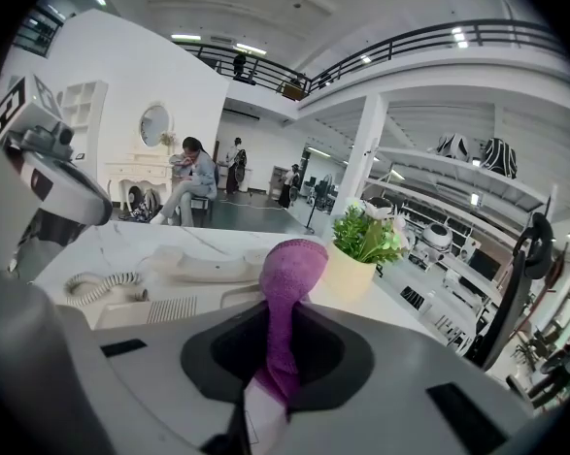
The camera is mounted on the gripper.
### Distance of pixel (348, 143) from the lens? [meters]
4.30 meters.

### Tell me the distance from the viewpoint to pixel (254, 119). [meters]
3.80 meters.

### Pixel (239, 213) vs pixel (268, 312), which is nearer the lens?
Pixel (268, 312).

### How much is the distance from pixel (268, 312) to pixel (254, 119)? [meters]
5.05 meters.

### Need depth of pixel (205, 170) from the camera. [meters]
1.56 meters.

### need distance pixel (205, 170) to pixel (239, 213)
[meters]
1.42 meters.

### How far into the scene is pixel (154, 206), counting from the camera? [meters]
1.68 meters.

